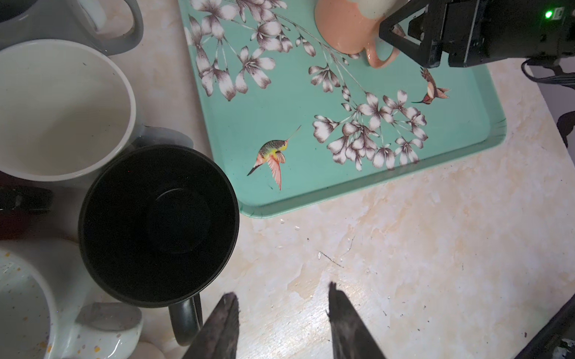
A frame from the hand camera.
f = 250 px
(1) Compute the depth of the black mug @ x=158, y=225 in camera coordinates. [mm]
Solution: 234
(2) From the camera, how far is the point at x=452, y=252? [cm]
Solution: 34.9
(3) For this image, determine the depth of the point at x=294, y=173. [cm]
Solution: 28.7
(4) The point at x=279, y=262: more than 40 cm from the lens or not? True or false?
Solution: False
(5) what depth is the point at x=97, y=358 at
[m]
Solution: 0.141
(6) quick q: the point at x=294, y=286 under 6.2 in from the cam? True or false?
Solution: False
